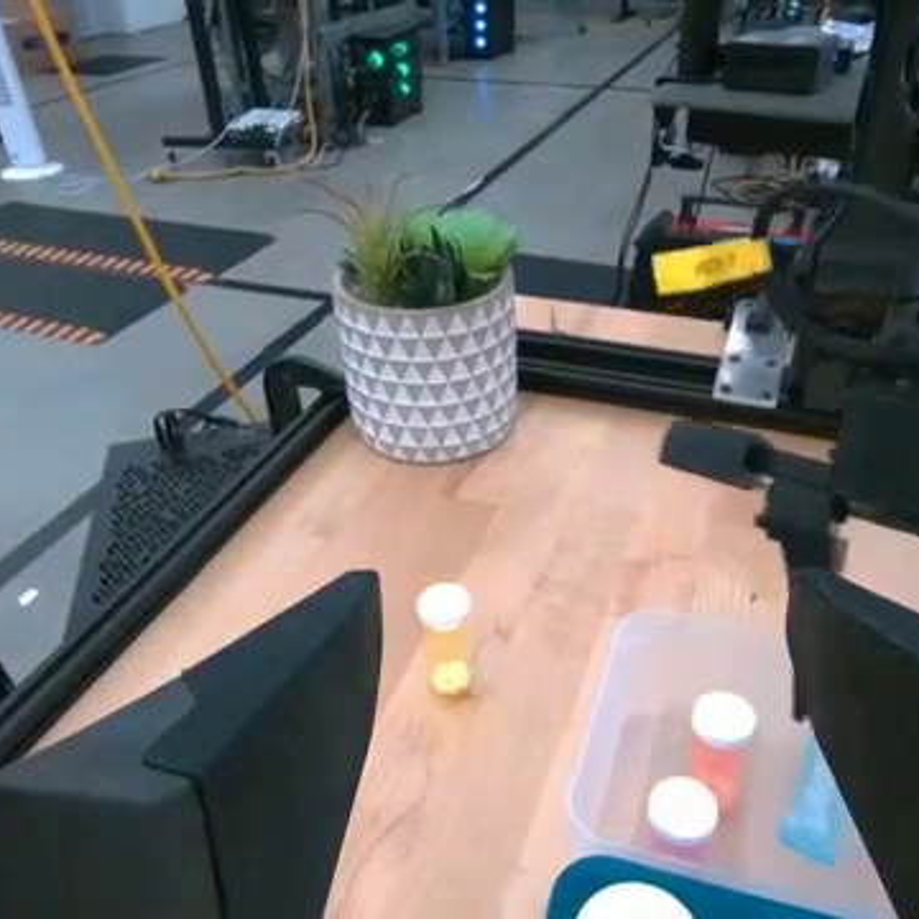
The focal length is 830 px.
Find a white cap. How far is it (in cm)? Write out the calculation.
Position in the image: (680, 807)
Edges: (647, 810), (718, 810)
Span in the image = 718 - 647 = 71 px
Real span ≈ 2.8 cm
Distance from the camera = focal length * real span / span in the image = 830 * 2.8 / 71 = 32.7 cm
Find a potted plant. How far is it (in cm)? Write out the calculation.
Position in the image: (425, 276)
Edges: (423, 210), (423, 460)
Span in the image = 460 - 210 = 250 px
Real span ≈ 17.5 cm
Distance from the camera = focal length * real span / span in the image = 830 * 17.5 / 250 = 58.1 cm
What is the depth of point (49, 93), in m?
4.955
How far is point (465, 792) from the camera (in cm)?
39.4
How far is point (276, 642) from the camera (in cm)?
8.3
